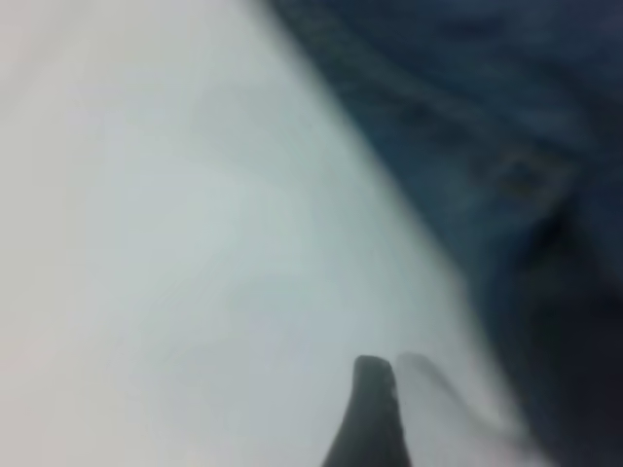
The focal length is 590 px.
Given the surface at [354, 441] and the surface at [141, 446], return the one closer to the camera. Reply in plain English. The surface at [354, 441] is closer to the camera.
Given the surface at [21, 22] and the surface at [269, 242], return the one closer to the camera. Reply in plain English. The surface at [269, 242] is closer to the camera.
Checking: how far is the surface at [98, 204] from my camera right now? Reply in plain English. 22.8 centimetres from the camera.
